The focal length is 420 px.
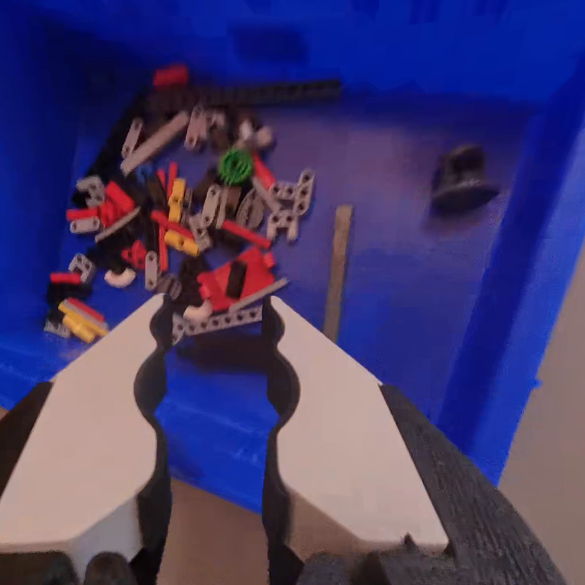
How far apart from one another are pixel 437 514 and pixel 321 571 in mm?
23

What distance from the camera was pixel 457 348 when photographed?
237 mm

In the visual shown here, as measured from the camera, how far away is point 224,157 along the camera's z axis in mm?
246

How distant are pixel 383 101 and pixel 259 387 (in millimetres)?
171

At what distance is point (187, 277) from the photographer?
10.02 inches

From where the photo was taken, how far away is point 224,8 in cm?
20.8

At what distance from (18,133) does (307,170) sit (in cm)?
16.7

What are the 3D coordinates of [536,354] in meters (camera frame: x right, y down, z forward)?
(0.096, 0.027, 0.190)

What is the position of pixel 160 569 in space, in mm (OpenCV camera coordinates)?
(-89, 187, 253)

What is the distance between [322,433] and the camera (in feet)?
0.267

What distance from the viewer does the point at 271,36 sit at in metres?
0.220

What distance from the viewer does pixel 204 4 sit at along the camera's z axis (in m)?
0.206

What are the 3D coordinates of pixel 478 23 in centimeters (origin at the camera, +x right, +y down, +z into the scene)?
(6.9, -10.3, 19.5)

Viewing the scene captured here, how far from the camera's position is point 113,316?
0.270 meters

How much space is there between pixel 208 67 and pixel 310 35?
67 mm

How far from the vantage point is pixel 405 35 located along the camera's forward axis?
0.208 meters
